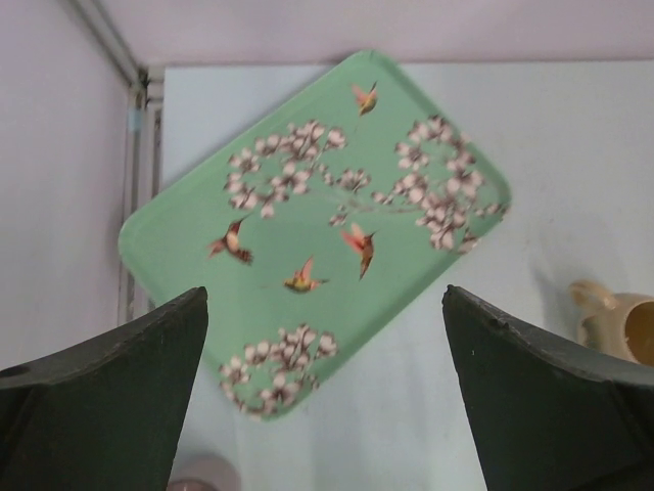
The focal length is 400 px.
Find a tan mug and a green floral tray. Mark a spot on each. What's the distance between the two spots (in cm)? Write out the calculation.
Tan mug: at (616, 326), depth ~ 43.8 cm
Green floral tray: at (330, 214), depth ~ 52.0 cm
Gap across the image ~ 34.3 cm
Depth gap = 52.0 - 43.8 = 8.2 cm
Total distance = sqrt(gap across the image**2 + depth gap**2) = sqrt(34.3**2 + 8.2**2) = 35.3 cm
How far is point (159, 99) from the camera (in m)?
0.548
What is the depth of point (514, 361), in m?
0.093
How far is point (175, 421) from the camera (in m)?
0.117
